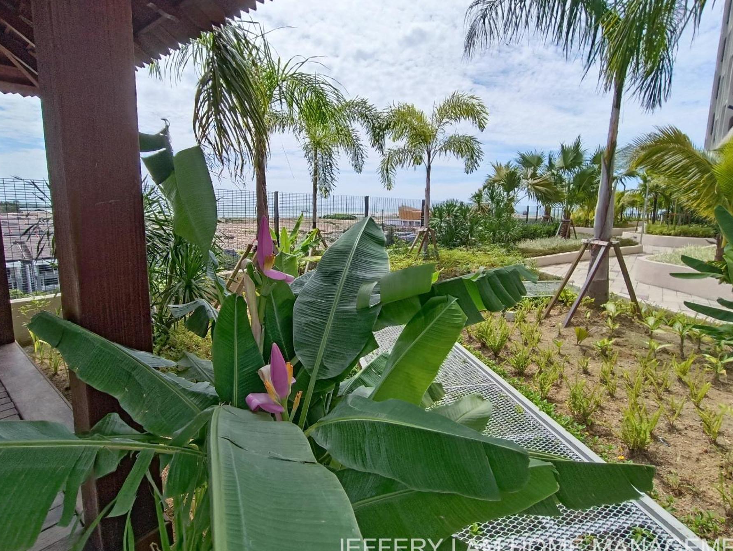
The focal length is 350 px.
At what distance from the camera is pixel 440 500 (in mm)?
819

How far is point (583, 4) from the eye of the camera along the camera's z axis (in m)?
4.28

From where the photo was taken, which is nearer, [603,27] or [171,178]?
[171,178]

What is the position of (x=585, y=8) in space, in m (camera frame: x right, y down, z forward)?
(2.69, -3.30, 4.30)

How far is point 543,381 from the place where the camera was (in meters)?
2.81

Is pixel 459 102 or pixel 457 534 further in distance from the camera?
pixel 459 102

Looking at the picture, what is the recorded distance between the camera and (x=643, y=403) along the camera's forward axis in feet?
8.36

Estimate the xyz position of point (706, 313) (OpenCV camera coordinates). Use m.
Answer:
(2.60, 0.29, 2.76)

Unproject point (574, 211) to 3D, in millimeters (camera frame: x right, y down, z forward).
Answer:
(10851, -3357, 18552)

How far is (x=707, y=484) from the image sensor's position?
186cm

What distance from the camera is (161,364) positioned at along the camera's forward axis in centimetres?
102

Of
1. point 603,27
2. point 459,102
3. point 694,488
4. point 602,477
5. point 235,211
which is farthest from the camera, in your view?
point 459,102

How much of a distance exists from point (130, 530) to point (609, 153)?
5.57 m

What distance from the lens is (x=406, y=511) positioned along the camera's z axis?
83cm

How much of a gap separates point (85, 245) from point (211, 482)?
2.73 feet

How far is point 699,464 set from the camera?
6.58 ft

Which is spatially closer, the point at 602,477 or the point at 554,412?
the point at 602,477

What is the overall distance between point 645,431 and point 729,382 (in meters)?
1.62

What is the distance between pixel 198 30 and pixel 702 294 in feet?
26.2

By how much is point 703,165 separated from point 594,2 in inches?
92.1

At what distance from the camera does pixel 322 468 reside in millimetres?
598

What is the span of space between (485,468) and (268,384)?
51 cm

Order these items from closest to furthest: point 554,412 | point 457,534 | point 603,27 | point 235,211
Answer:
point 457,534 → point 554,412 → point 603,27 → point 235,211
